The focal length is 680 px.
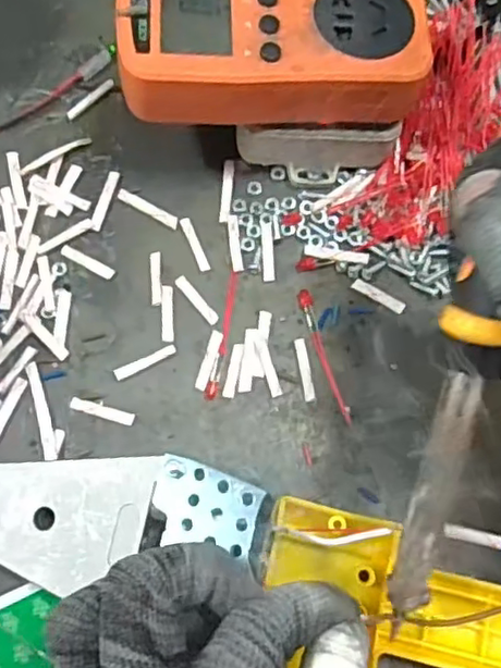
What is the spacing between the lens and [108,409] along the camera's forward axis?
302 millimetres

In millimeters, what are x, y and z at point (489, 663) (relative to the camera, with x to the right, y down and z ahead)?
(89, 122, 251)

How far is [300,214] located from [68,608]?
0.673 ft

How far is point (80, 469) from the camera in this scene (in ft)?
0.908

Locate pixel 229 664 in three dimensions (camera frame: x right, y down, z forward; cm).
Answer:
(-0.6, 9.3, 19.0)

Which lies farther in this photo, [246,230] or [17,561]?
[246,230]

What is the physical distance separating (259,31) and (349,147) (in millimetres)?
69

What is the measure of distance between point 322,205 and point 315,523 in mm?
151

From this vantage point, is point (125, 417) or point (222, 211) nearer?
point (125, 417)

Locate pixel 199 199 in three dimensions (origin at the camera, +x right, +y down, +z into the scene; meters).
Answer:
(-0.025, -0.066, 0.334)

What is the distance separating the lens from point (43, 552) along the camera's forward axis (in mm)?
269

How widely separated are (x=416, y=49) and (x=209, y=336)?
15.0 centimetres

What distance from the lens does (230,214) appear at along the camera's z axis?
331 millimetres

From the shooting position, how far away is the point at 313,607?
210 mm

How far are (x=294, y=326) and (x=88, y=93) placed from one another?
0.532 ft

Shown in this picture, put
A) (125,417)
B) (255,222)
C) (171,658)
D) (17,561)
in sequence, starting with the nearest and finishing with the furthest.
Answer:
(171,658) < (17,561) < (125,417) < (255,222)

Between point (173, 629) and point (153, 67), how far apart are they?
20.6cm

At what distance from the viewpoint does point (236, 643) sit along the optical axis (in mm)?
193

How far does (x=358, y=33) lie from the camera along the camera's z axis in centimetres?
28.4

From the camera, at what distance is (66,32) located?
1.183 ft

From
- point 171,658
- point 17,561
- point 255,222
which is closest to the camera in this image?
point 171,658

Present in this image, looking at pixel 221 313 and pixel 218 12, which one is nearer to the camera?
pixel 218 12

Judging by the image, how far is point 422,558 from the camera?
0.721 feet
